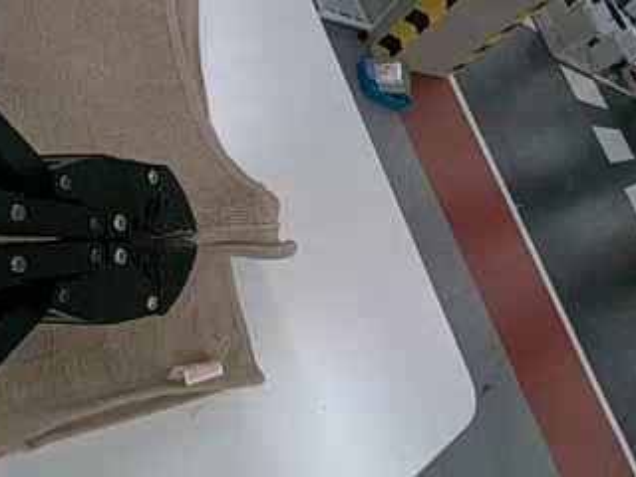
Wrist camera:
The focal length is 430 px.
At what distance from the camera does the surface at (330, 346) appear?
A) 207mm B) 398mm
B
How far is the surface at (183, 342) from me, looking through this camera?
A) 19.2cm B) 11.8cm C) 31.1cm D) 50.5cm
C
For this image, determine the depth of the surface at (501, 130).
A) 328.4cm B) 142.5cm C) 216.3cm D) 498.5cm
A
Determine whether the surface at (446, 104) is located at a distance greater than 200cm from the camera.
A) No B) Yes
B
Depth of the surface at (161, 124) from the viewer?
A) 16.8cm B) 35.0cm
B
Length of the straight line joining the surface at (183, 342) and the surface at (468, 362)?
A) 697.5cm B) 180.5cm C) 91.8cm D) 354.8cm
B
